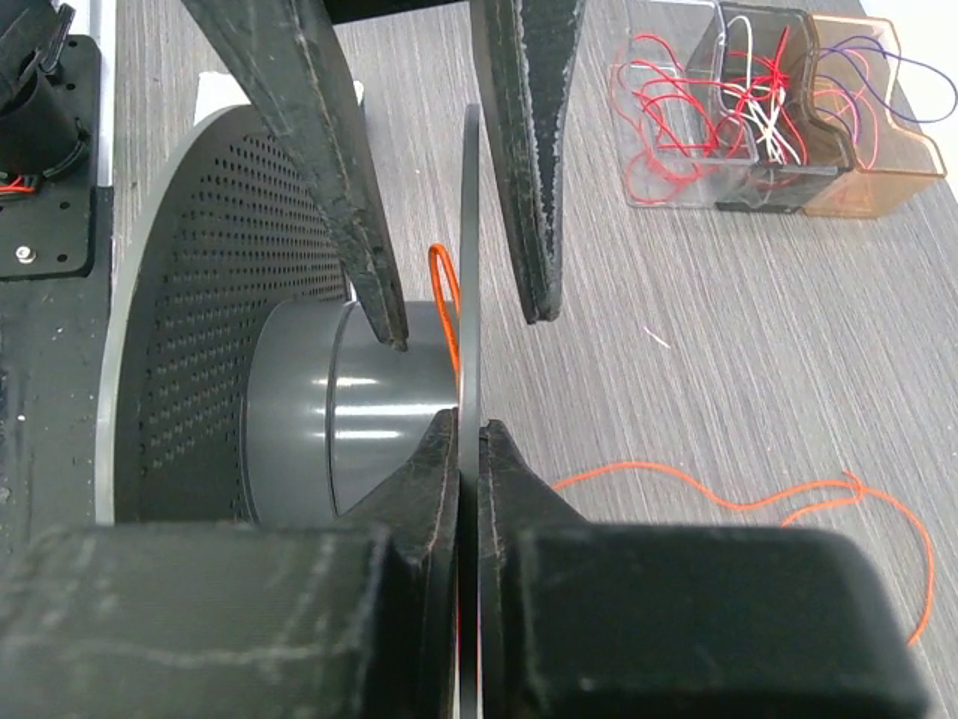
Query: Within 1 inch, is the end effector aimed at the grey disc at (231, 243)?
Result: no
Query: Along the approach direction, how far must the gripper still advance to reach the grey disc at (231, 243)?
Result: Approximately 4.1 centimeters.
